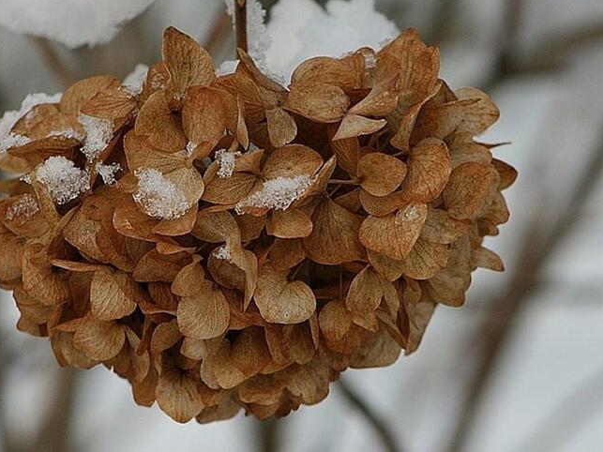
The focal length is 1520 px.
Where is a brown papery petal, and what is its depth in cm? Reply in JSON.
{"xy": [394, 232], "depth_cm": 36.3}
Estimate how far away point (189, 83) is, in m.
0.37
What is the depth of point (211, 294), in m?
0.37
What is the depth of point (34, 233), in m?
0.39
